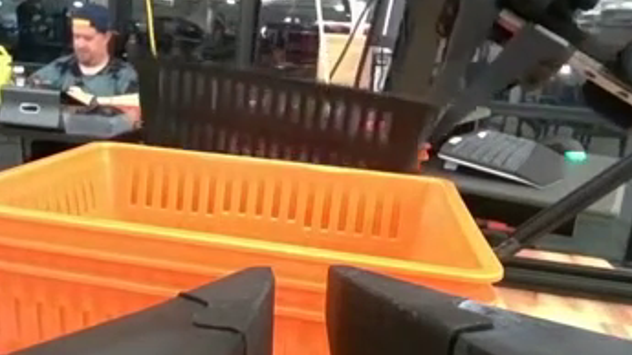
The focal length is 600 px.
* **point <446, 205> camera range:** 22.0 cm
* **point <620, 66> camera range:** 33.1 cm
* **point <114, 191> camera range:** 26.3 cm
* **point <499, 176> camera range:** 139.6 cm
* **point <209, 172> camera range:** 26.2 cm
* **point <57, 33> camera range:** 273.2 cm
